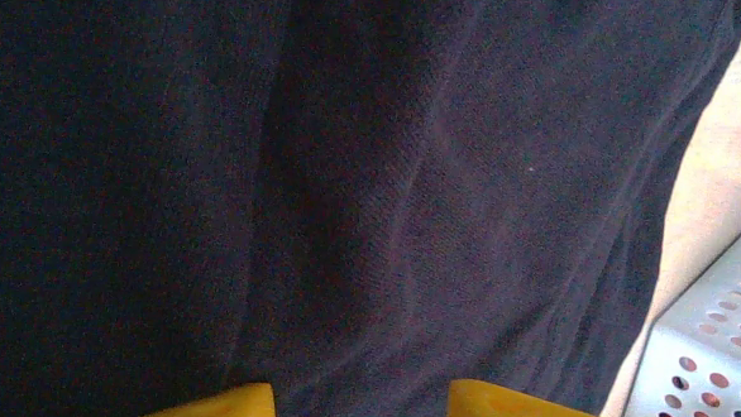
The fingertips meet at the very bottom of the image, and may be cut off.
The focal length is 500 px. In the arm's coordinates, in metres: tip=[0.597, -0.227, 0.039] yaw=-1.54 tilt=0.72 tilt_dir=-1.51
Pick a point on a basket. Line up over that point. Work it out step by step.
Basket: at (715, 380)
Where the gripper would land: (329, 382)
Error right in the image ≈ 0.227 m
Error up in the image ≈ -0.119 m
Image right, in the arm's axes = (cos(yaw), sin(yaw)) = (cos(-1.54), sin(-1.54)) = (0.031, -1.000)
Image up, in the arm's axes = (-sin(yaw), cos(yaw)) = (1.000, 0.031)
Move = error right · image right + error up · image up = 0.227 · (0.031, -1.000) + (-0.119) · (1.000, 0.031) = (-0.112, -0.231) m
Goal = tip + move = (0.597, -0.227) + (-0.112, -0.231) = (0.485, -0.458) m
Length of the move = √((-0.112)² + (-0.231)²) = 0.257 m
Lined up to begin with (within 0.02 m)? 0.257 ≥ 0.02, so no
